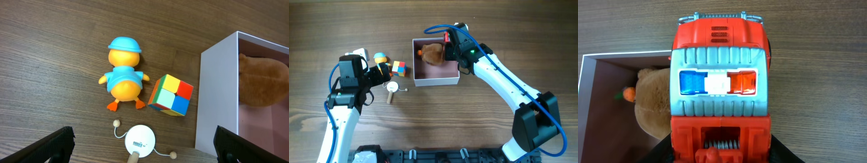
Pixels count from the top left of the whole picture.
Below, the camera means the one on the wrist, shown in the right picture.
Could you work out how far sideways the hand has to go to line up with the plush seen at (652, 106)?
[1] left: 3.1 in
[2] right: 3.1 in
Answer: [1]
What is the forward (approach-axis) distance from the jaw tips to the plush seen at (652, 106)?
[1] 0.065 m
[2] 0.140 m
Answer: [1]
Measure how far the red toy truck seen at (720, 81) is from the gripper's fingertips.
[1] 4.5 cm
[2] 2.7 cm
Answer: [1]
